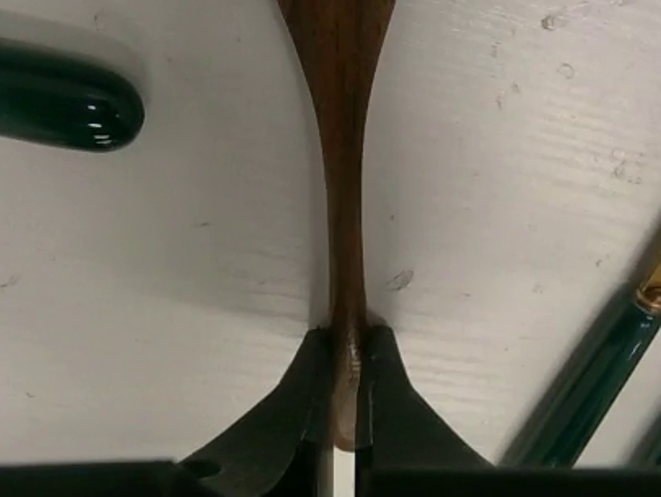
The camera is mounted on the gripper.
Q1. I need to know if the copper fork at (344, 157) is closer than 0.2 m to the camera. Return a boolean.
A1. True

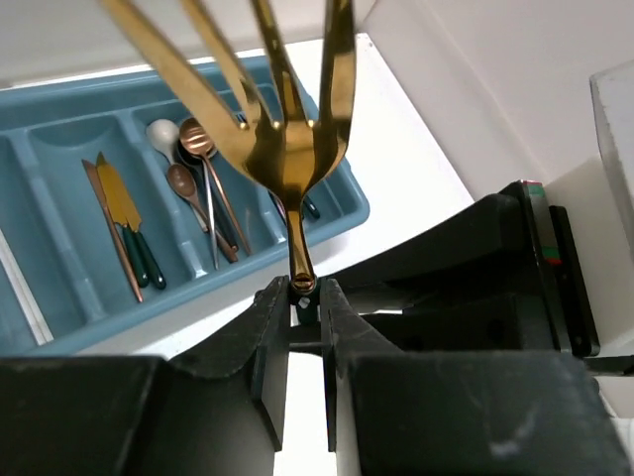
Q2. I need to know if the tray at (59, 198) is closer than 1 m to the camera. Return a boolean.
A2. True

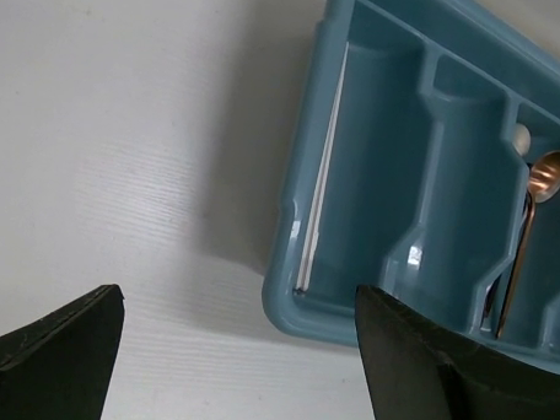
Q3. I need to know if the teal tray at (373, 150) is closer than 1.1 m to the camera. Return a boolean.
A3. True

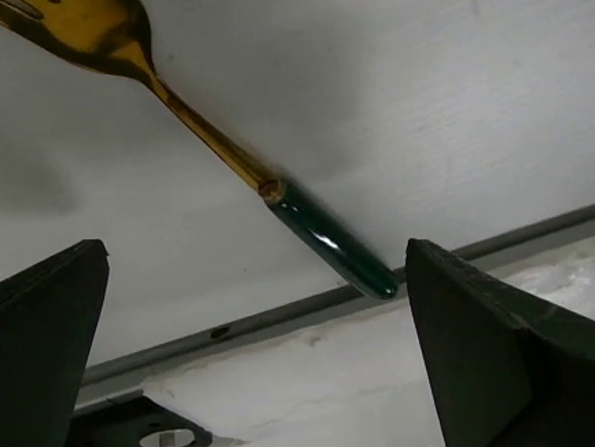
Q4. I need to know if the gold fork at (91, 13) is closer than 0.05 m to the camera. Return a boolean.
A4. False

